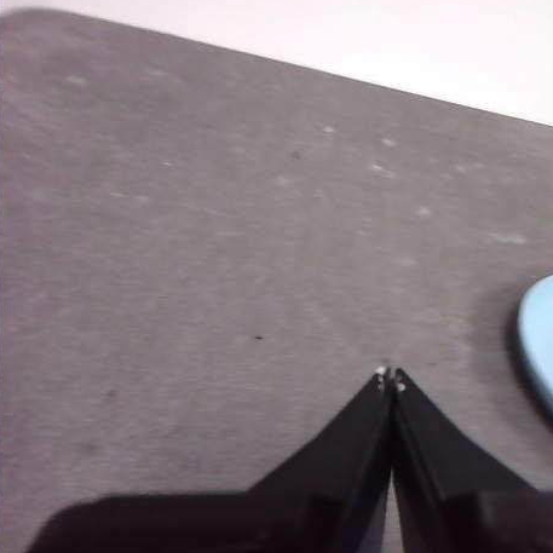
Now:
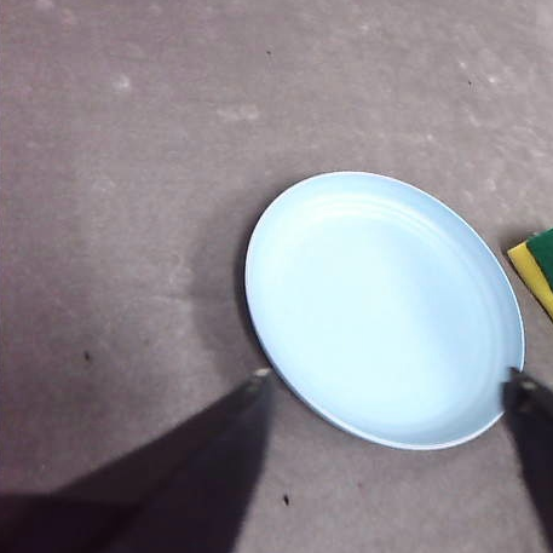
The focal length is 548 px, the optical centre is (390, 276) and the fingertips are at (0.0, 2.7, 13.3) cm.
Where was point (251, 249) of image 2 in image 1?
[521, 315]
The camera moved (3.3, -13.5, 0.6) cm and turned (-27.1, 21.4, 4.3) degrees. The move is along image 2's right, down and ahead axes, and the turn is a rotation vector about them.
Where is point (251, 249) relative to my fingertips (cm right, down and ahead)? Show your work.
Match in image 1: (521, 315)
Lens distortion: small
Corrected for the turn = (521, 315) rotated by (27.1, -21.4, -4.3) degrees = (304, 39)
Shift in y = 39 - 249 = -210 px
Pixels from centre = 39 - 276 = -237 px
Depth = (focal length * move down - pixels from centre * move ahead) / shift = (548 * (-13.5) - (-237) * 0.6) / (-210) = (-7398 - (-142.2)) / (-210) = -7255.8 / (-210) = 34.6 cm
Right of the camera = (x - centre x) * depth / focal length = (251 - 390) * 34.6 / 548 = -8.8 cm
Down from the camera = (y - centre y) * depth / focal length = (249 - 276) * 34.6 / 548 = -1.7 cm
From the fingertips = (right, down, depth) - fingertips = (-8.8, -1.7, 34.6) - (0.0, 2.7, 13.3) = (-8.8, -4.4, 21.3) cm
If I closed now, would that point be between the fingertips? no
